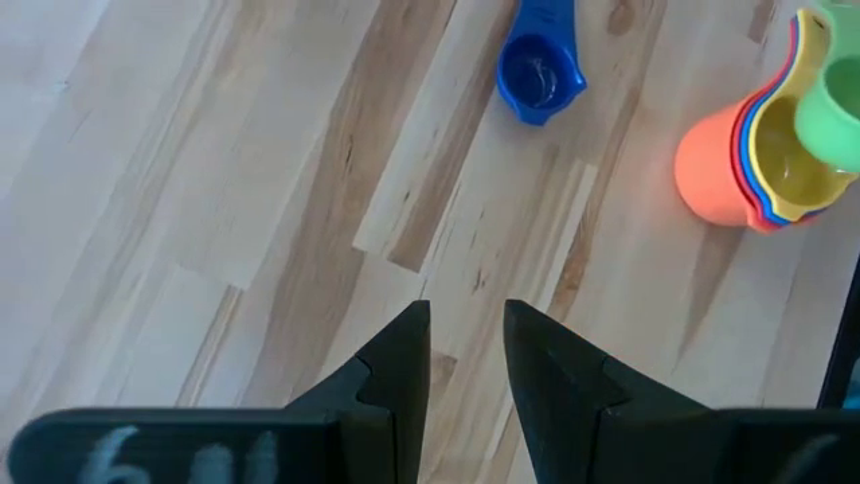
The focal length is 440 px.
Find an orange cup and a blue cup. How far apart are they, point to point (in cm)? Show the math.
Orange cup: pixel (706, 180), depth ≈ 27.4 cm
Blue cup: pixel (539, 74), depth ≈ 28.4 cm
Difference across the image ≈ 12.6 cm
Depth difference = 28.4 - 27.4 = 1.0 cm
Total distance = √(difference across the image² + depth difference²) = √(12.6² + 1.0²) = 12.6 cm
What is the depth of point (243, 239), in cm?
25.2
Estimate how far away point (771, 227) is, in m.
0.255
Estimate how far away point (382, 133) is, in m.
0.270
